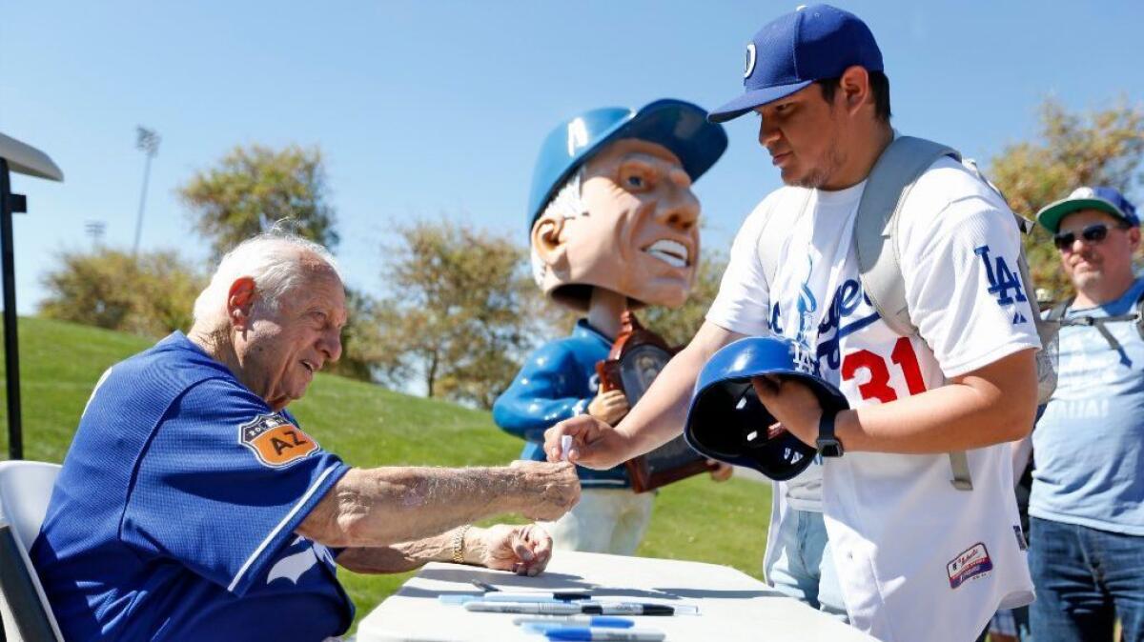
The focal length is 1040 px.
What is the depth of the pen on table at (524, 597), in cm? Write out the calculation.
Opposite edges: (438, 598), (591, 596)
Physical size across the line of sight ~ 27.8 cm
Size in pixels = sqrt((591 - 438)**2 + (598 - 596)**2) = 153 px
Distance from the camera = focal length * physical size / size in pixels = 1040 * 27.8 / 153 = 189.0 cm
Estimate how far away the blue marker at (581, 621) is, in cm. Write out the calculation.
Opposite edges: (515, 625), (634, 623)
Physical size across the line of sight ~ 19.1 cm
Size in pixels = sqrt((634 - 515)**2 + (625 - 623)**2) = 119 px
Distance from the camera = focal length * physical size / size in pixels = 1040 * 19.1 / 119 = 166.9 cm
